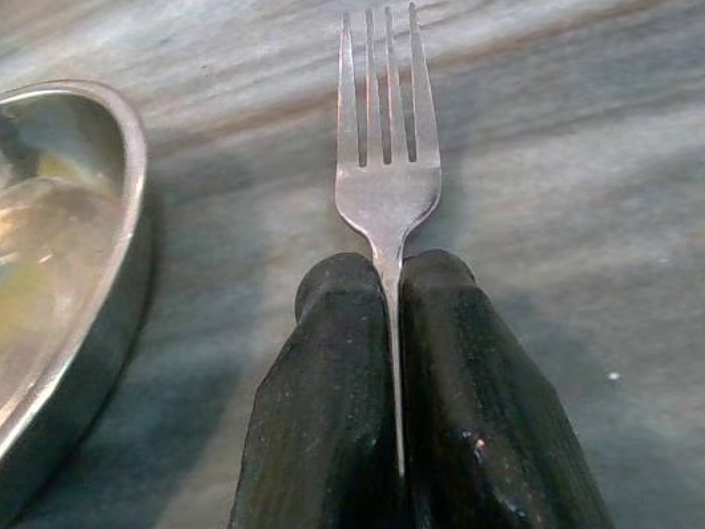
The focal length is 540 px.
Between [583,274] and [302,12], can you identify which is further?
[302,12]

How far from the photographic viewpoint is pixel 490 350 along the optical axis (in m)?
0.068

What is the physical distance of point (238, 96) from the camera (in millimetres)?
171

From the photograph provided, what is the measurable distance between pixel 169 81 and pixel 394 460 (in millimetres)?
171

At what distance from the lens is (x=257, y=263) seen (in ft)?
0.413

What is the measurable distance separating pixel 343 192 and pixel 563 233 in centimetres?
5.0

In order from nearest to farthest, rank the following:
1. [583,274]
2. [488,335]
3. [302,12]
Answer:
[488,335], [583,274], [302,12]

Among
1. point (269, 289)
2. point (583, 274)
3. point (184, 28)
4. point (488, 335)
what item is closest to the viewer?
point (488, 335)

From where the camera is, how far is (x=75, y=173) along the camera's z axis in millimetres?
155

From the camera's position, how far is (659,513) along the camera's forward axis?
0.076m

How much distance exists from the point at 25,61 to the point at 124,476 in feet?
0.805

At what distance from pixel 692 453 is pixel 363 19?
14.7 centimetres

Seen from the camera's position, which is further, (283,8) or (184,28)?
(184,28)

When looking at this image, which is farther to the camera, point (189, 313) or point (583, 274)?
point (189, 313)

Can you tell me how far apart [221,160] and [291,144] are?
0.023 metres

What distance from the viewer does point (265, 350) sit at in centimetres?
11.2

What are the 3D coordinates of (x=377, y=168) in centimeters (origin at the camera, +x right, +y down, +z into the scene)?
(0.6, -2.3, 13.0)

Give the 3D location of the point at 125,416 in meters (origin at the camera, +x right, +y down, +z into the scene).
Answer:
(-0.048, 0.032, 0.114)

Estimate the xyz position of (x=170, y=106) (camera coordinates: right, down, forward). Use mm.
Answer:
(-63, -54, 182)

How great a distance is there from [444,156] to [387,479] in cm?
8.0

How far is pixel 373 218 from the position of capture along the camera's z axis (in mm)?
120

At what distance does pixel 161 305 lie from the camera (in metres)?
0.129

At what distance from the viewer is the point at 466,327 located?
2.82 inches
